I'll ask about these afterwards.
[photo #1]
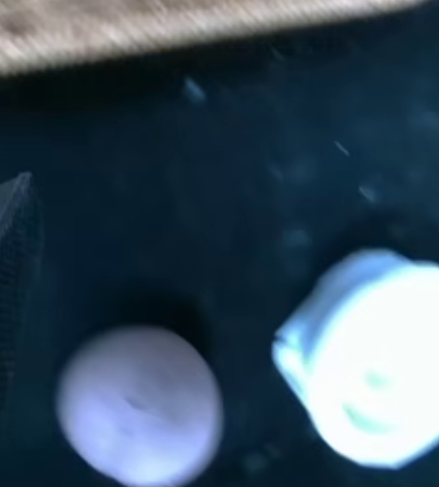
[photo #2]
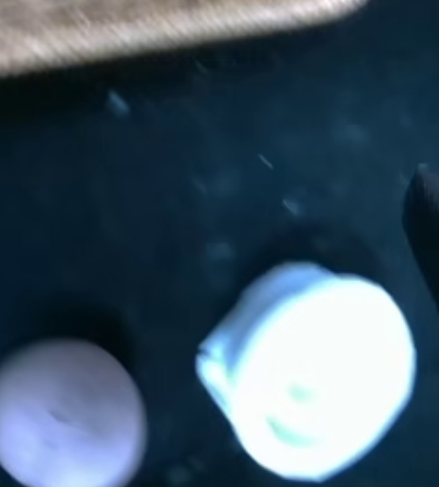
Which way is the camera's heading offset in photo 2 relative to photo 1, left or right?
right
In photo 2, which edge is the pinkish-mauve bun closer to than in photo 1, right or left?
left
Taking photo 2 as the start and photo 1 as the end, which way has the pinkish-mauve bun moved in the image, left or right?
right
